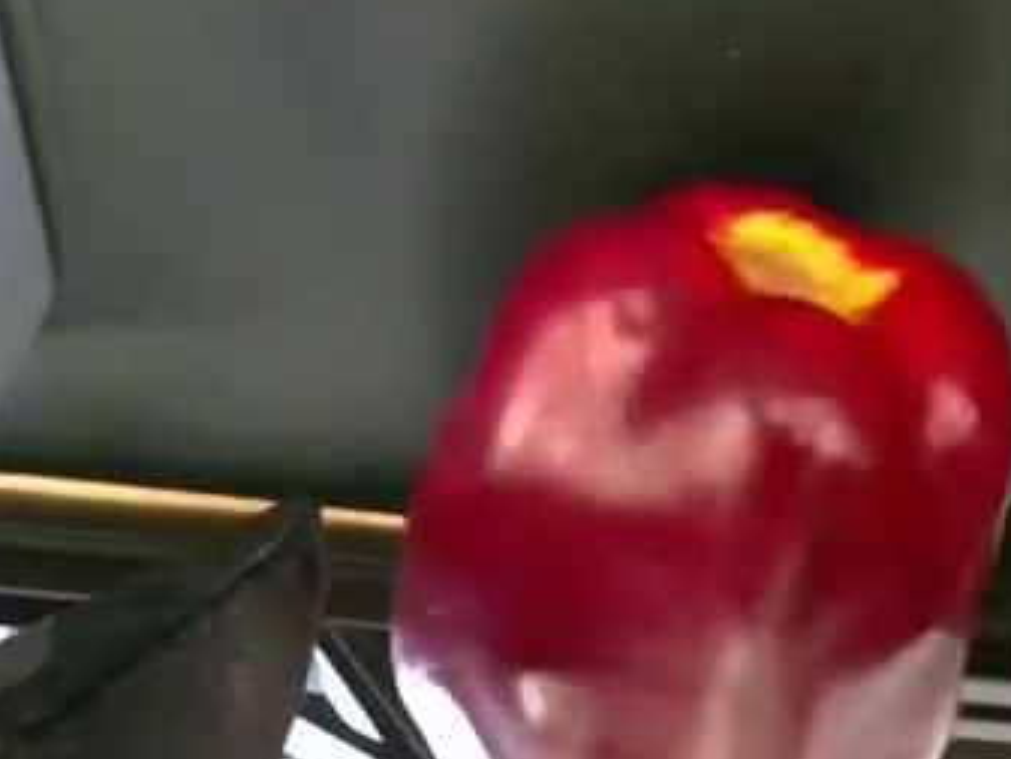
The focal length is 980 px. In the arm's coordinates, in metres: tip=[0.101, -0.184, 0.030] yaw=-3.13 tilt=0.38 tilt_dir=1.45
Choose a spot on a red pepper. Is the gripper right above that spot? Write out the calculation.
Red pepper: pixel (741, 486)
Where the gripper would land: (664, 289)
Offset right in the image ≈ 0.005 m
Offset up in the image ≈ 0.019 m, after correcting for the viewing angle (in raw pixels, the point is below the landing spot)
Image right, in the arm's axes = (cos(yaw), sin(yaw)) = (cos(-3.13), sin(-3.13)) = (-1.000, -0.012)
Image up, in the arm's axes = (-sin(yaw), cos(yaw)) = (0.012, -1.000)
Move = offset right × image right + offset up × image up = 0.005 × (-1.000, -0.012) + 0.019 × (0.012, -1.000) = (-0.005, -0.019) m
Goal = tip + move = (0.101, -0.184) + (-0.005, -0.019) = (0.096, -0.203) m
Distance to move = √((-0.005)² + (-0.019)²) = 0.01965 m
Lined up (within 0.02 m)? 0.01965 < 0.02, so yes
